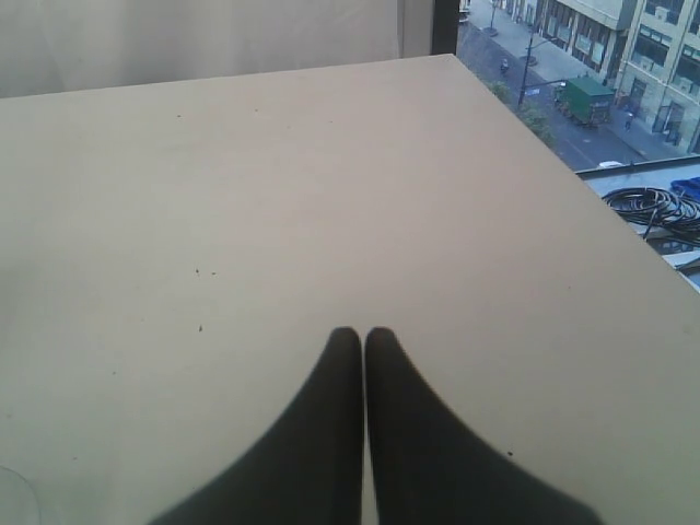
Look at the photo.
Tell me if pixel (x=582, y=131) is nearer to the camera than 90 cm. Nope
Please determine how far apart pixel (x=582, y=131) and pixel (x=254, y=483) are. 206.3 cm
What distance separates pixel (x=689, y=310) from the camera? 37.4 cm
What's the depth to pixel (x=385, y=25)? 79.0 cm
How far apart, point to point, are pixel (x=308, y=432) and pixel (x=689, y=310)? 38.2 cm
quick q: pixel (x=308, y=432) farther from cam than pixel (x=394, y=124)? Nope
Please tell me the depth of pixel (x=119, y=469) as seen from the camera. 28.3 cm
